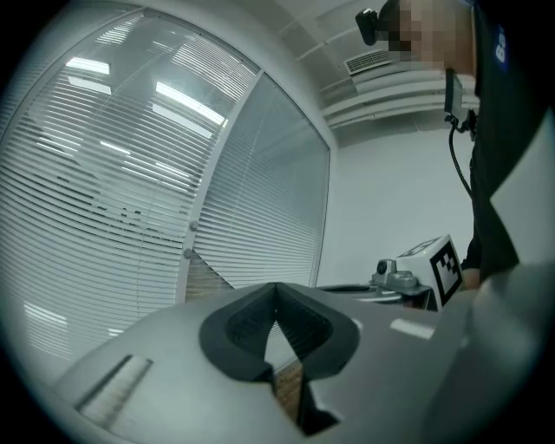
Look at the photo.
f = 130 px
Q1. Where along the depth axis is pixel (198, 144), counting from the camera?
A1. 39.7 cm

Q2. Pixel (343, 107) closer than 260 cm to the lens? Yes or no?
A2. Yes

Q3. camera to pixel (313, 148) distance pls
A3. 102.6 cm

